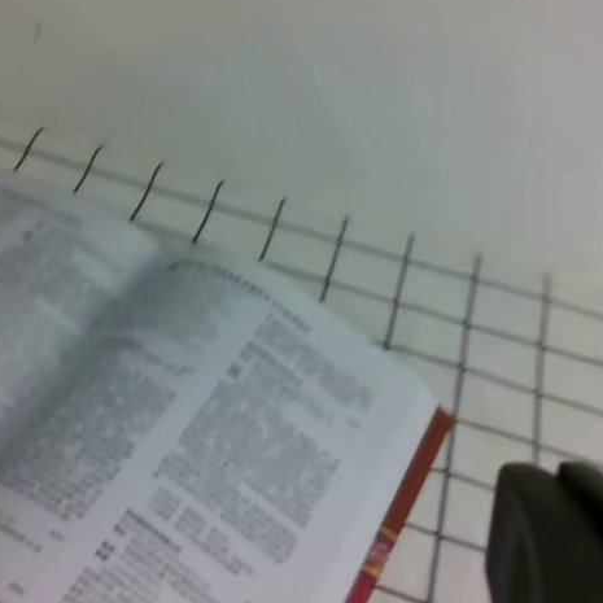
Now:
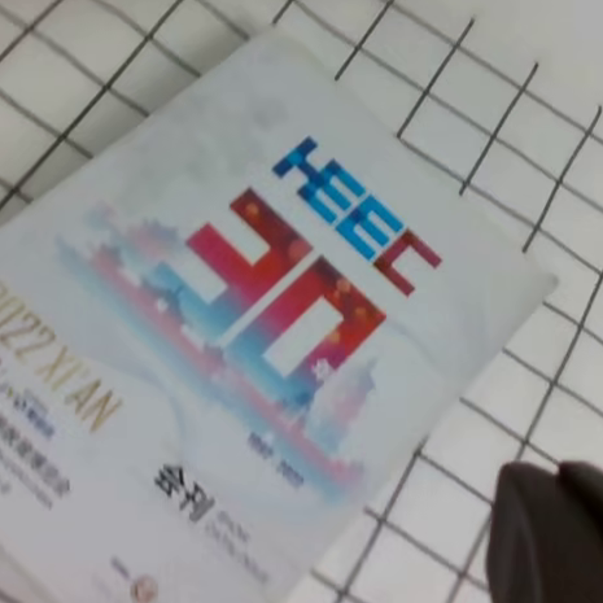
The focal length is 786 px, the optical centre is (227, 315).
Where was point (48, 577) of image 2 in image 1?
out of view
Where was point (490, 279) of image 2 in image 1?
[436, 409]
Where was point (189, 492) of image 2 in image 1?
out of view
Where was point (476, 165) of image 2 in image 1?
[394, 315]
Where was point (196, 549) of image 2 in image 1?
out of view
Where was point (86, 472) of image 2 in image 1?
out of view
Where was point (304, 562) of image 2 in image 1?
out of view
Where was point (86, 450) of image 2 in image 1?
out of view
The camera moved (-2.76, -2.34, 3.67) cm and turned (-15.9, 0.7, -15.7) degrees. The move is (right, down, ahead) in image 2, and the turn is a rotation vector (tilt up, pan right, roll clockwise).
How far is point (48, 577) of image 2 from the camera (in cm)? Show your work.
In image 1: out of view, so can't triangulate
Depth ~ 32.6 cm
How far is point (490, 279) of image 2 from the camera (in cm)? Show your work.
In image 1: (436, 409)
Lens distortion: small
Without the rotation = (436, 409) rotated by (15.9, -0.7, 15.7) degrees = (422, 244)
Parallax in x = 422 - 490 = -68 px
Pixels from centre = 422 - 227 = 195 px
Depth = (focal length * move right - pixels from centre * move ahead) / parallax = (786 * (-2.76) - 195 * 3.67) / (-68) = (-2169.36 - 715.65) / (-68) = -2885.01 / (-68) = 42.4 cm
